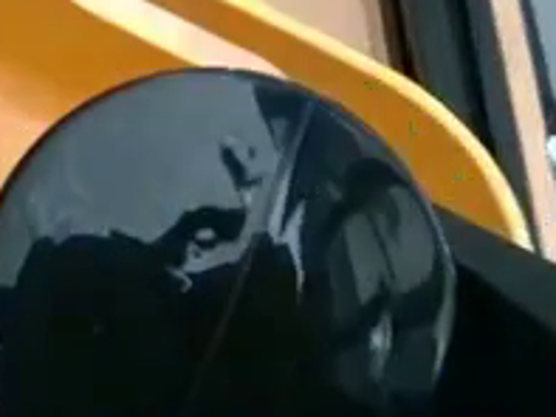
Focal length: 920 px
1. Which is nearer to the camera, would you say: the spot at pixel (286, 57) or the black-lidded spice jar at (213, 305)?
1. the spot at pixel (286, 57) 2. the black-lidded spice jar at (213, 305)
2
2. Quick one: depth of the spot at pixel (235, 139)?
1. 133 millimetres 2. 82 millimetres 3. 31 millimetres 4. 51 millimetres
2
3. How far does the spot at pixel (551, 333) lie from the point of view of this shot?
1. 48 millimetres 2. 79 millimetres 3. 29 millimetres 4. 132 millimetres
2
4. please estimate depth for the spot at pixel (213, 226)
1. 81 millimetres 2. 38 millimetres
1
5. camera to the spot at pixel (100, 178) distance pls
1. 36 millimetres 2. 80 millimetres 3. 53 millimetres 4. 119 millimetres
2
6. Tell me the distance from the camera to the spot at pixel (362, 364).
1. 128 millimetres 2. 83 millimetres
2
